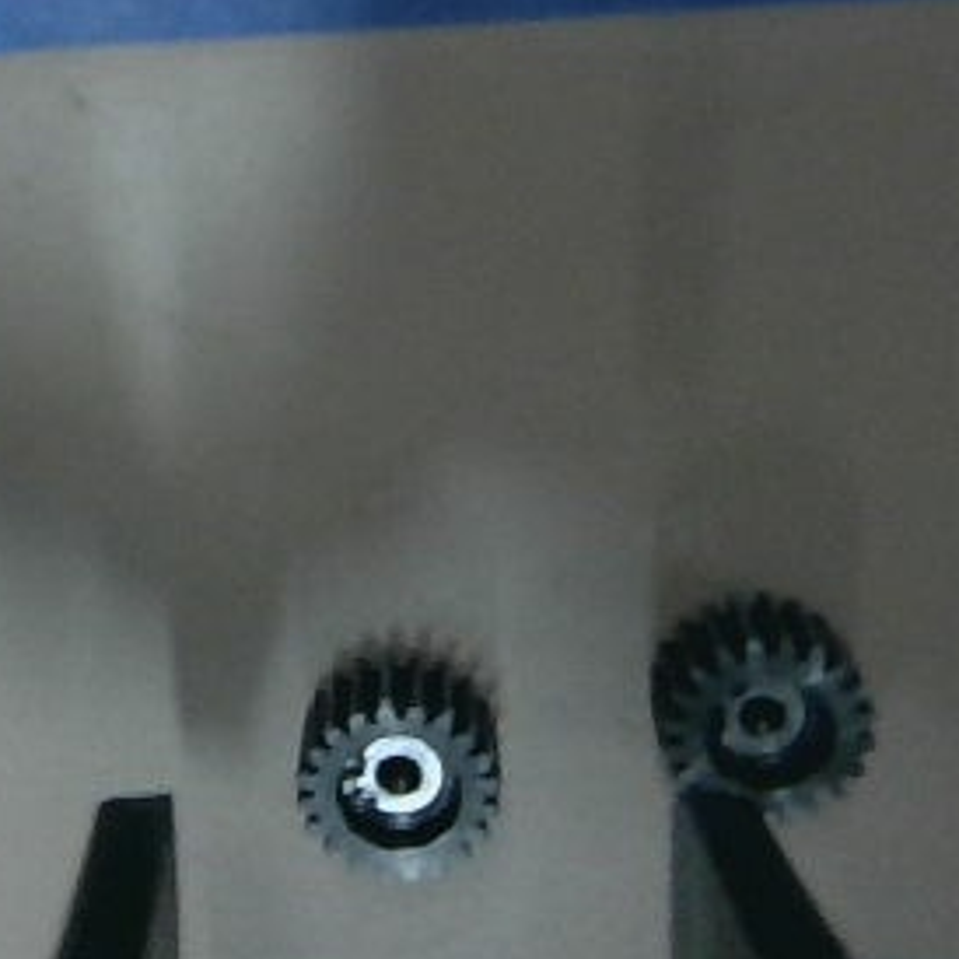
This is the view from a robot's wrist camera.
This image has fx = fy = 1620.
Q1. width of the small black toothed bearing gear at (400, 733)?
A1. 2 cm

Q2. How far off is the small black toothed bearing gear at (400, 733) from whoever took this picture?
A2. I'd estimate 18 cm.

